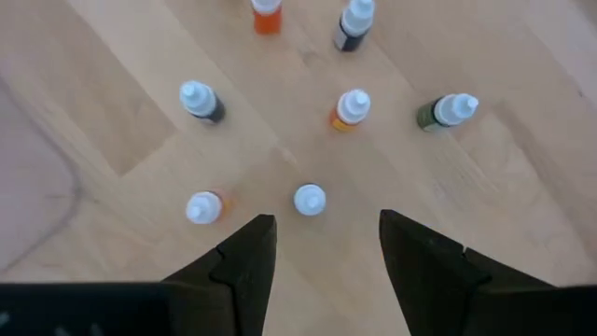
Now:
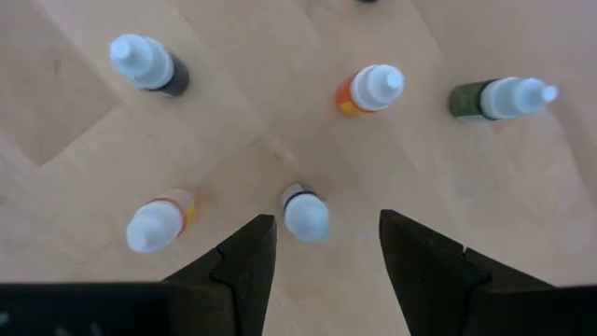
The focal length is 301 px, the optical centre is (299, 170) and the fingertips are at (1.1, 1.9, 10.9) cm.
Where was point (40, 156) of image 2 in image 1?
[121, 169]
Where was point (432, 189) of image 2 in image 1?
[411, 187]
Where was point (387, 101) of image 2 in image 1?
[360, 113]
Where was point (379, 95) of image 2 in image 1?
[354, 110]
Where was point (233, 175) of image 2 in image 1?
[257, 178]
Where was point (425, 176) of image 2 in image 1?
[405, 176]
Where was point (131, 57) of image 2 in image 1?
[194, 94]
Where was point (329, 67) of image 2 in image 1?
[323, 97]
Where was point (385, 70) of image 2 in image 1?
[356, 92]
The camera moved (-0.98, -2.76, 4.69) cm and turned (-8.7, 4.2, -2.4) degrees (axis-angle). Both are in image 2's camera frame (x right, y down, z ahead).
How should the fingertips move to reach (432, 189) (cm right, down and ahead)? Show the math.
Match in image 1: (411, 187)
Lens distortion: small
Without the rotation = (411, 187) rotated by (8.7, -4.2, 2.4) degrees = (387, 145)
Parallax in x = 387 - 432 = -45 px
Pixels from centre = 387 - 299 = 88 px
Depth = (focal length * move right - pixels from centre * move ahead) / parallax = (301 * (-0.98) - 88 * 4.69) / (-45) = (-294.98 - 412.72) / (-45) = -707.7 / (-45) = 15.7 cm
Right of the camera = (x - centre x) * depth / focal length = (432 - 299) * 15.7 / 301 = 6.9 cm
Down from the camera = (y - centre y) * depth / focal length = (189 - 170) * 15.7 / 301 = 1.0 cm
Offset = (right, down, depth) - fingertips = (6.9, 1.0, 15.7) - (1.1, 1.9, 10.9) = (5.8, -0.9, 4.8) cm
Would closing now pinch that exact spot? no
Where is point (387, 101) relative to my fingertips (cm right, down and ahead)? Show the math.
Match in image 1: (360, 113)
Lens distortion: small
Without the rotation = (360, 113) rotated by (8.7, -4.2, 2.4) degrees = (343, 67)
Parallax in x = 343 - 387 = -44 px
Pixels from centre = 343 - 299 = 44 px
Depth = (focal length * move right - pixels from centre * move ahead) / parallax = (301 * (-0.98) - 44 * 4.69) / (-44) = (-294.98 - 206.36) / (-44) = -501.34 / (-44) = 11.4 cm
Right of the camera = (x - centre x) * depth / focal length = (387 - 299) * 11.4 / 301 = 3.3 cm
Down from the camera = (y - centre y) * depth / focal length = (101 - 170) * 11.4 / 301 = -2.6 cm
Offset = (right, down, depth) - fingertips = (3.3, -2.6, 11.4) - (1.1, 1.9, 10.9) = (2.2, -4.5, 0.5) cm
Would closing now pinch that exact spot? no
